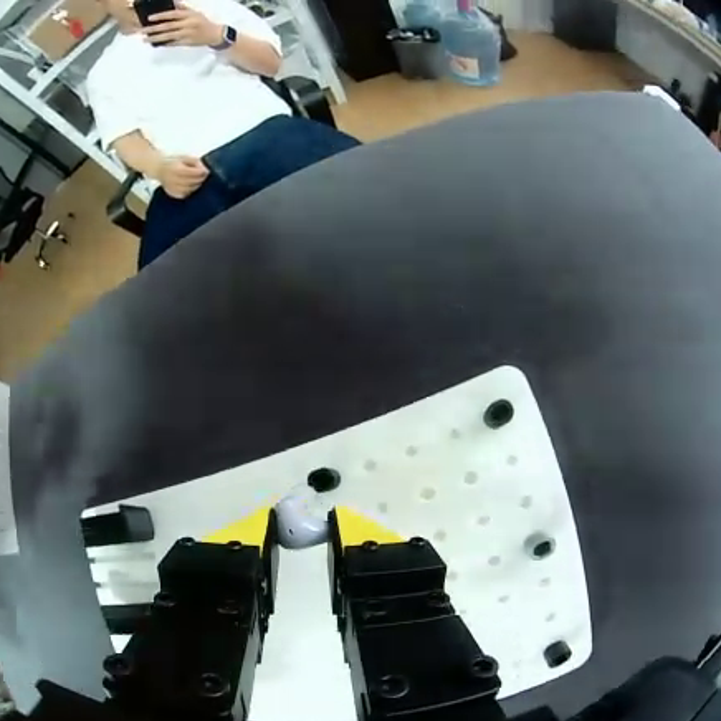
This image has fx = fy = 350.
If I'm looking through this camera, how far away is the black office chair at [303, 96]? 54.7 centimeters.
